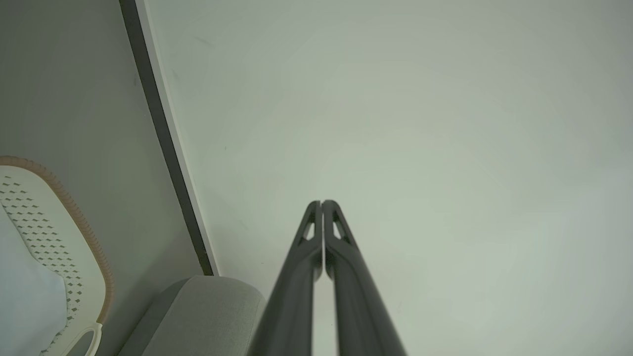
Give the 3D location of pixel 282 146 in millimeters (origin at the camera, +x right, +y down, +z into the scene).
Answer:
(-103, -124, 710)

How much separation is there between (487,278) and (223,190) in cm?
105.8

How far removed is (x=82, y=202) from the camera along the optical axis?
1.578 feet

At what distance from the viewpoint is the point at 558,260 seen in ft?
2.849

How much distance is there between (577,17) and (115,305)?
129.2cm

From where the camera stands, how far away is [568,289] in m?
0.939

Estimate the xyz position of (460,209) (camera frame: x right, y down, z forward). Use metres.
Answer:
(0.474, 0.070, 0.792)

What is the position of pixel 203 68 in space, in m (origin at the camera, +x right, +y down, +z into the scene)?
(-0.292, -0.310, 0.612)

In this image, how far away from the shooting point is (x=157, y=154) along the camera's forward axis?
0.705 m

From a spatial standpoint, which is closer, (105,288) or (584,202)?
(105,288)

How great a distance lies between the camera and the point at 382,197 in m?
0.785

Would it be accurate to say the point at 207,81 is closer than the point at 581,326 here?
Yes

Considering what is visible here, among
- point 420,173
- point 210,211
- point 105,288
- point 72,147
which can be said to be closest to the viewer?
point 105,288

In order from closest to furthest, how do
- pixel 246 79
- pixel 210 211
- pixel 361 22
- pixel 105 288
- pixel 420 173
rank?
pixel 105 288 < pixel 361 22 < pixel 246 79 < pixel 420 173 < pixel 210 211

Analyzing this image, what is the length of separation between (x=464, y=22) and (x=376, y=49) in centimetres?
20.6

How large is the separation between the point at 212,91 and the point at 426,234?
2.676ft

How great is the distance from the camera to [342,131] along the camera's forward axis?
2.238ft

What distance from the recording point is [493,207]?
78.1cm

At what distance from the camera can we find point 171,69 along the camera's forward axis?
0.616m

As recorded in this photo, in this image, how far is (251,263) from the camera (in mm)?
960

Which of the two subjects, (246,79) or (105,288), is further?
(246,79)

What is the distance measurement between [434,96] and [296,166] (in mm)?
423

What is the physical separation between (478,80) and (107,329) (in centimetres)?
108.8
